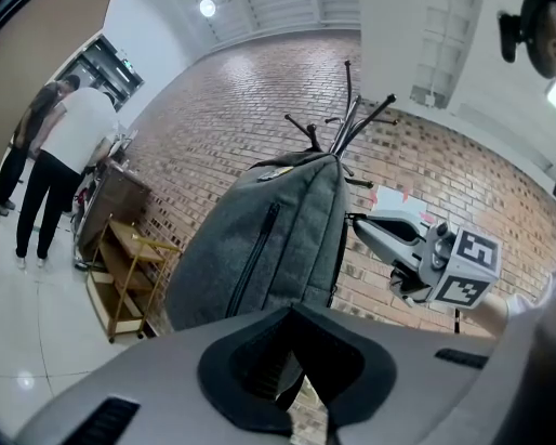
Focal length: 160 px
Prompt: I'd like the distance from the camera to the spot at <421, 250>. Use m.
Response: 0.159 meters.

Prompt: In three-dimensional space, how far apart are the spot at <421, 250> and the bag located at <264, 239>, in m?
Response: 0.198 meters.

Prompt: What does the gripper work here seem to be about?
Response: Handling a backpack at a coat rack

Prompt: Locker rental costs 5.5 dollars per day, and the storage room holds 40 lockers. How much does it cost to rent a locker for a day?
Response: Renting a locker costs 5.5 dollars per day.

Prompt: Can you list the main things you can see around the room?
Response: Backpack, coat rack, grippers, gold cart, two people, brick wall

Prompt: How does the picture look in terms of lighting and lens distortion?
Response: Brightly lit, with strong wide-angle distortion

